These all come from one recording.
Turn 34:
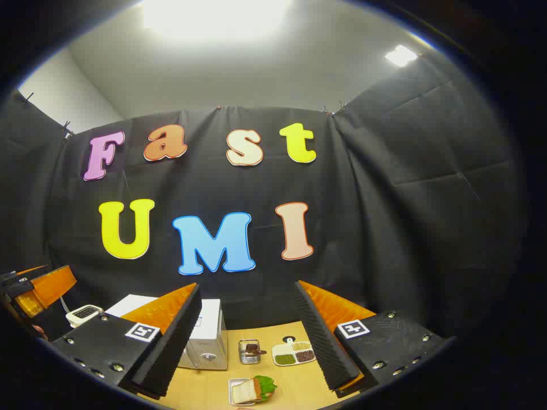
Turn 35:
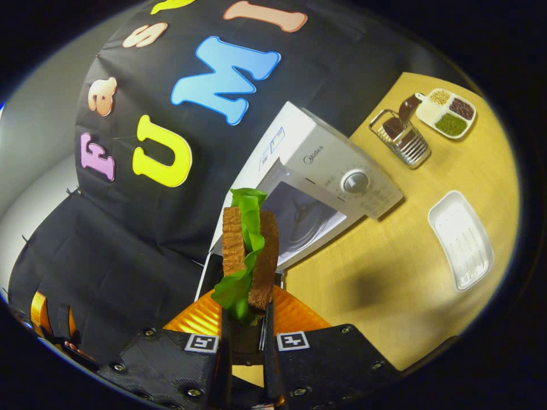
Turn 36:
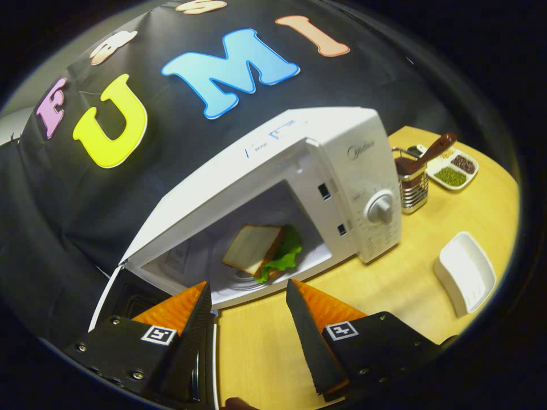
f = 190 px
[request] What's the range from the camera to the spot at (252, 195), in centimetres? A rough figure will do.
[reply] 18 cm or so.
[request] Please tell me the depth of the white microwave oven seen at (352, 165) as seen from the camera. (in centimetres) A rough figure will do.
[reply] Looks like 15 cm.
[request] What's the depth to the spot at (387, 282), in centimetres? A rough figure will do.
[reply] 22 cm from the camera.
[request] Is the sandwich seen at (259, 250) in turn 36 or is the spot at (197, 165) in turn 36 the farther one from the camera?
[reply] The more distant is the spot at (197, 165) in turn 36.
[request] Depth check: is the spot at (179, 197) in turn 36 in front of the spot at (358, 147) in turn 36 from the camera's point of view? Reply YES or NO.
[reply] NO
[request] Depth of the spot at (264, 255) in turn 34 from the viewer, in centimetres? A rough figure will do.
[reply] Maybe 77 cm.
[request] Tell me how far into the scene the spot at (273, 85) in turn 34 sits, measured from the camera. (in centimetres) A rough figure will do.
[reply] 182 cm, roughly.
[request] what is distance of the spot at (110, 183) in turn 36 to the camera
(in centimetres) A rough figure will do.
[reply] The spot at (110, 183) in turn 36 sits about 41 cm away.
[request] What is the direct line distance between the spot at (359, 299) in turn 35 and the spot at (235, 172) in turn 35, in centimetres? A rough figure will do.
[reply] Around 60 cm.
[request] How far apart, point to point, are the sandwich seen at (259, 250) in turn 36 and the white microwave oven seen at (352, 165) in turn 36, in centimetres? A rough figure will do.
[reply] About 23 cm, straight-line.
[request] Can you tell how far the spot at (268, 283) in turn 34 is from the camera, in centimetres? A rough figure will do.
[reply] 75 cm, roughly.
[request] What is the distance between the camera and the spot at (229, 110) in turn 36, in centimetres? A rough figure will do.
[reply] It's about 42 cm away.
